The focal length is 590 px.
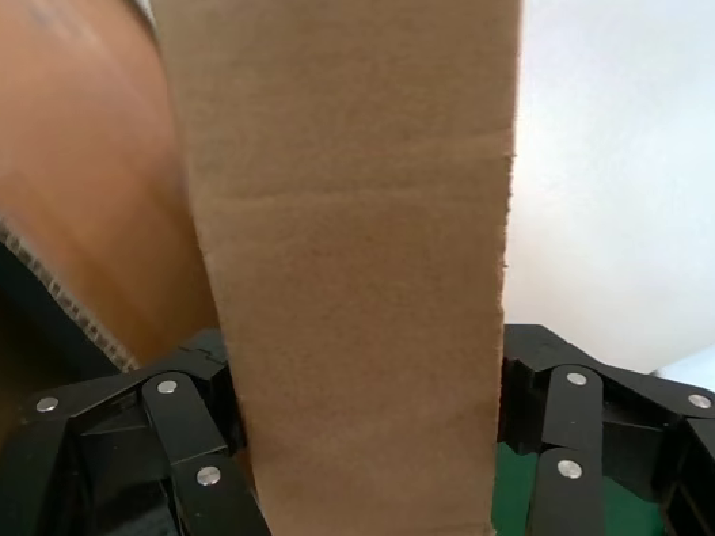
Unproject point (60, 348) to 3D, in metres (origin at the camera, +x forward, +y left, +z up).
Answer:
(0.454, 0.236, -0.064)

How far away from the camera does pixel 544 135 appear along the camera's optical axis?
0.359 metres

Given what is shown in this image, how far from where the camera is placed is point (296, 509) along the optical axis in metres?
0.137

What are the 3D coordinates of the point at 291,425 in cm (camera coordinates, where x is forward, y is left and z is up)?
(12.6, 1.4, -3.4)

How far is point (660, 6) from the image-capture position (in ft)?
1.084

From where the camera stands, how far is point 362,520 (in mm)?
139

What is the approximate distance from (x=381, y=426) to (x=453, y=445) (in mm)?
17

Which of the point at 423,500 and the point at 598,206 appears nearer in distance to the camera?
the point at 423,500

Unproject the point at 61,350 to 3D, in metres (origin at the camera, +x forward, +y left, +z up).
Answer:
(0.455, 0.235, -0.066)

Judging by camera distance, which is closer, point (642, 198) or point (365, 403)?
point (365, 403)

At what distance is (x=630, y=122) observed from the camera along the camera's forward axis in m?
0.357

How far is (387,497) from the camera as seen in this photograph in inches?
5.35

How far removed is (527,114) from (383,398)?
0.274 m

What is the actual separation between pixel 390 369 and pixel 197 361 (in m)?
0.043

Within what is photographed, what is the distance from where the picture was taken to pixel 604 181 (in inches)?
14.63

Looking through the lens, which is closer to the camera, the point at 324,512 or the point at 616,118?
the point at 324,512

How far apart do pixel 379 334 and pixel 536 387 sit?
3.8 centimetres

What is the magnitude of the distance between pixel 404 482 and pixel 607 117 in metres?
0.293

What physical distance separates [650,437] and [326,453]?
0.066 m

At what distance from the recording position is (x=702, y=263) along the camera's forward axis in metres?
0.399

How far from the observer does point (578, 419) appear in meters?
0.109
